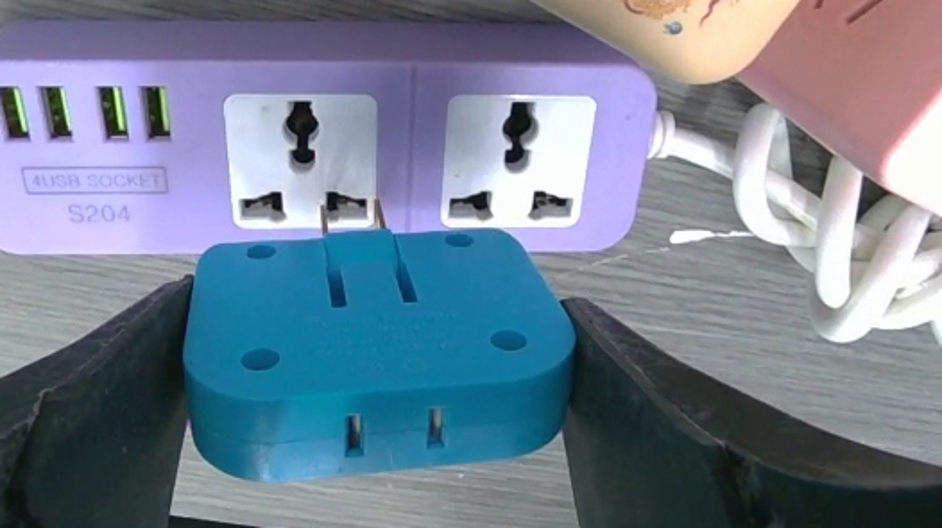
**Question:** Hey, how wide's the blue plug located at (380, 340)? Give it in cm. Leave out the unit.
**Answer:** 6.2

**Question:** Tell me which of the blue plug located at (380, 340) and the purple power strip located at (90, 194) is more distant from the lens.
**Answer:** purple power strip

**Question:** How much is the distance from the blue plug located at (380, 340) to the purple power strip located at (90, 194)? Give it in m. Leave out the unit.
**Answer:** 0.091

